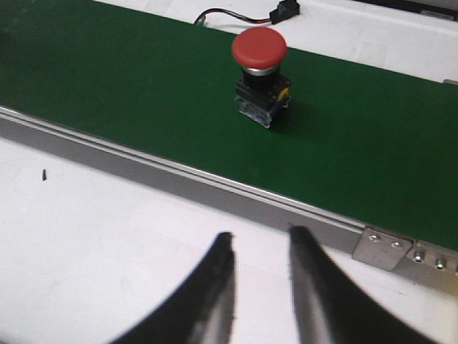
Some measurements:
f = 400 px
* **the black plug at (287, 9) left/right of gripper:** Right.
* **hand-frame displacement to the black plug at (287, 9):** Right 29 mm / up 60 mm / forward 423 mm.
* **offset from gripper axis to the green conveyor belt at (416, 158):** Right 117 mm / down 43 mm.
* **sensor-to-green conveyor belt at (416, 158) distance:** 311 mm.
